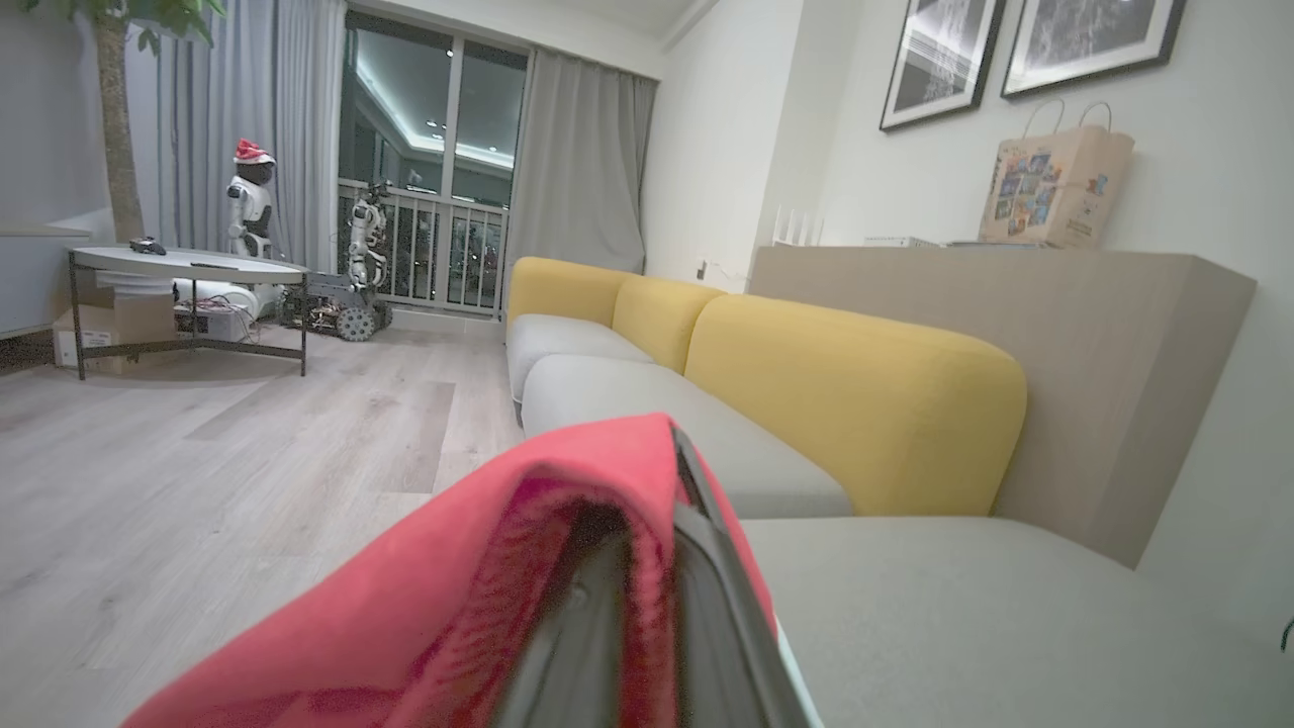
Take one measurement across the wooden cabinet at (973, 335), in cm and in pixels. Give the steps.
True size ≈ 140.3 cm
Edge pixels: (761, 250), (1200, 426)
Size in pixels = √((1200 − 761)² + (426 − 250)²) = 473 px
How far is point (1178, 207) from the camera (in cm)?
98.5
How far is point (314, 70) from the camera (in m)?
3.056
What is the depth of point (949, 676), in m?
0.487
